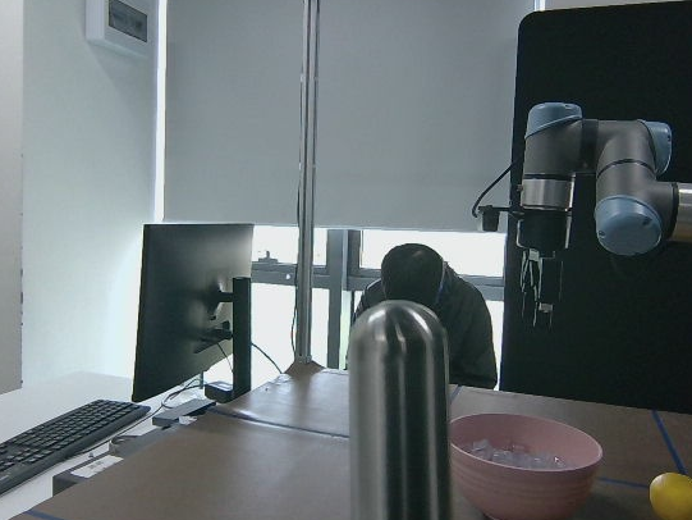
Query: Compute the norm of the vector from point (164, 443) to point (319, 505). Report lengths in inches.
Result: ~12.7 inches
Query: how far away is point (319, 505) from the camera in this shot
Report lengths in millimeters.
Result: About 777 millimeters from the camera.
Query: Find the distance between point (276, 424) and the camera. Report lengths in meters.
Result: Estimated at 1.068 meters.
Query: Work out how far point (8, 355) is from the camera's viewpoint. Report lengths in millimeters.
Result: About 2288 millimeters from the camera.
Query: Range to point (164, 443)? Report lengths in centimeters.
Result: Roughly 96.8 centimeters from the viewpoint.
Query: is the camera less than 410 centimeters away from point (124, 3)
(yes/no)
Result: yes
